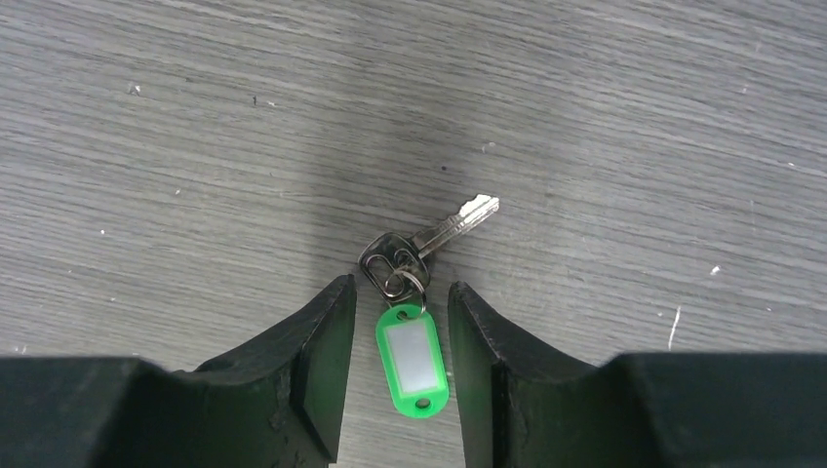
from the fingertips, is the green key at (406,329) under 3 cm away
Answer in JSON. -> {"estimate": true}
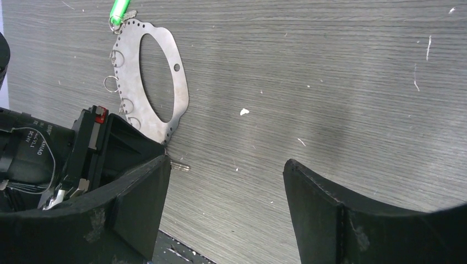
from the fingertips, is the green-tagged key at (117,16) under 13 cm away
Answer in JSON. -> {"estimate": false}
